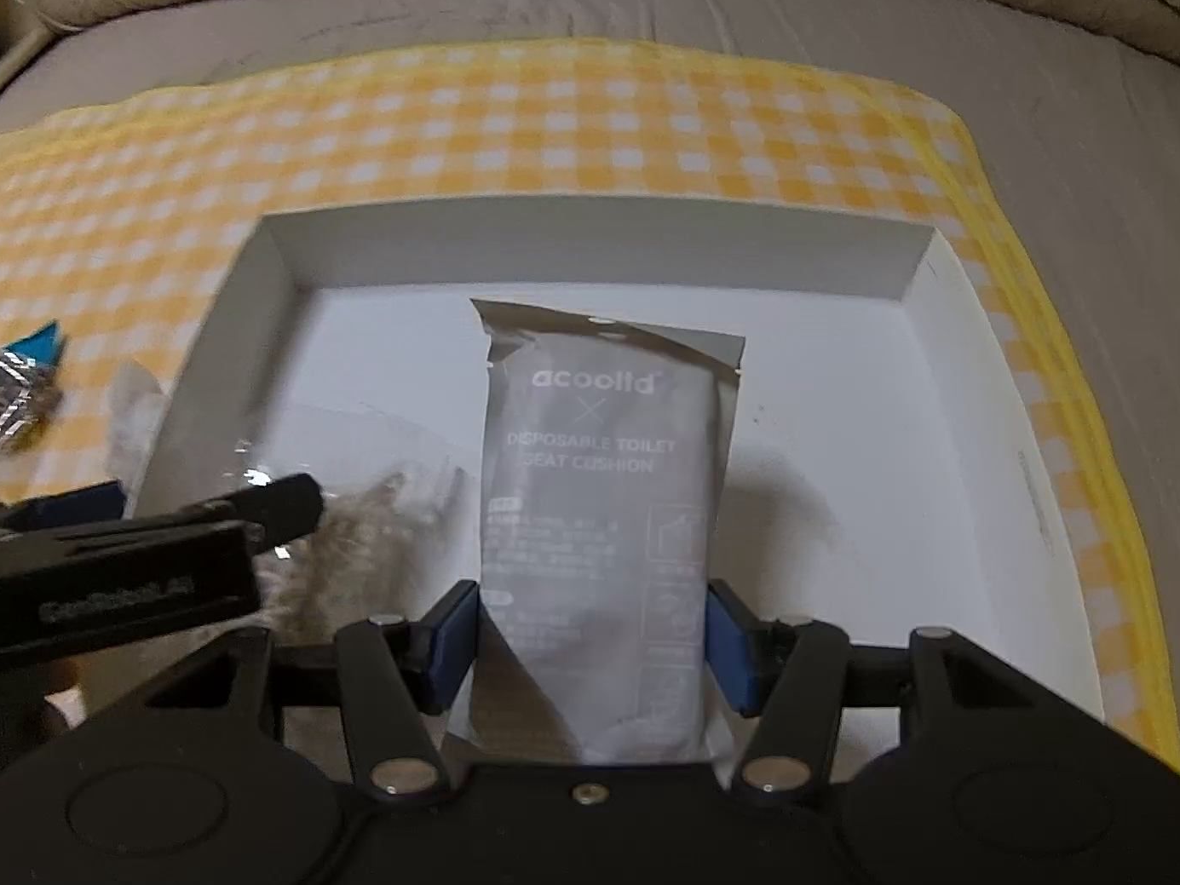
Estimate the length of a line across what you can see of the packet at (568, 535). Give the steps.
Actual size ≈ 5.0 cm
Edges: (482, 527), (706, 550)
Size in the image = sqrt((706 - 482)^2 + (550 - 527)^2) = 225 px
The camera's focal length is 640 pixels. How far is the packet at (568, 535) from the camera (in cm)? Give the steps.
Distance = focal length * actual size / size in the image = 640 * 5.0 / 225 = 14.2 cm
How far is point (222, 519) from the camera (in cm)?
13.6
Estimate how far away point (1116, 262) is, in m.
0.321
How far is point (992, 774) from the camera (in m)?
0.049
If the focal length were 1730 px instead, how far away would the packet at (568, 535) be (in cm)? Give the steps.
Distance = focal length * actual size / size in the image = 1730 * 5.0 / 225 = 38.4 cm
